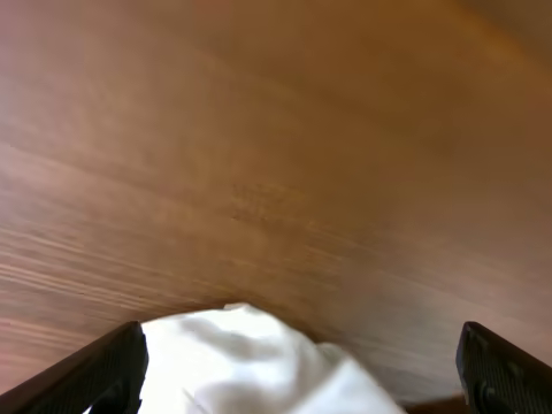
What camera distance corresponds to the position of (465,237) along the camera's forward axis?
0.708 ft

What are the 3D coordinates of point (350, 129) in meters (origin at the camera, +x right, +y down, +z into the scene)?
(0.040, -0.042, 0.198)

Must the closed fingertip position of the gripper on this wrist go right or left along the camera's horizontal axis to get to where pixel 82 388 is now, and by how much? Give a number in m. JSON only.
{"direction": "left", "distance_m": 0.043}

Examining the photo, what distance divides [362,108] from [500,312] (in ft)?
0.502

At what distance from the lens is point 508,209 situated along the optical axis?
0.224 metres

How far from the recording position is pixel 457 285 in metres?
0.214

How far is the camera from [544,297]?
0.231 m

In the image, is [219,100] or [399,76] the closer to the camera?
[219,100]

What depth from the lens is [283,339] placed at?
0.615 ft

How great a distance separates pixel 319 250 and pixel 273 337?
0.049 m

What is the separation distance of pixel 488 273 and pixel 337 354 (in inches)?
4.24

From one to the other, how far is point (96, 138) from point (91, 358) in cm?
11.9

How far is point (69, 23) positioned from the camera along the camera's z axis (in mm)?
168

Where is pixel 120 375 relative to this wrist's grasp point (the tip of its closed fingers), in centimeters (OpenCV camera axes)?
(-4.1, 0.3, -1.0)

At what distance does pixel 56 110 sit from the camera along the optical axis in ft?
0.545

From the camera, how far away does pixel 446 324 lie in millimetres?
212

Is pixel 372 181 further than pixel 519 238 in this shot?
No

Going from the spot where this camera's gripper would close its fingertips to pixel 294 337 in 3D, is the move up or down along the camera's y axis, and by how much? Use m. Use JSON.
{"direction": "down", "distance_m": 0.032}

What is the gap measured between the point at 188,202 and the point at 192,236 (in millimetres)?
16

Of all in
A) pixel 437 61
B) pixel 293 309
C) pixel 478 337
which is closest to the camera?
pixel 478 337

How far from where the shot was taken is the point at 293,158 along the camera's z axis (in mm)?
191

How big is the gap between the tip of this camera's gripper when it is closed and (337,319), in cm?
10.7

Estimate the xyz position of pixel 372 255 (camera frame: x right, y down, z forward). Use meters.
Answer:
(0.053, 0.027, 0.201)

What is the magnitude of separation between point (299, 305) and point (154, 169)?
9.7cm

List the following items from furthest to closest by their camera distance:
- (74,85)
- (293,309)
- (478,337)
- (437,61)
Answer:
1. (437,61)
2. (293,309)
3. (74,85)
4. (478,337)

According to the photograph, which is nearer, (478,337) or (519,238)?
(478,337)

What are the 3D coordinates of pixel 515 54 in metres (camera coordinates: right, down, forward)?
(0.153, -0.098, 0.226)
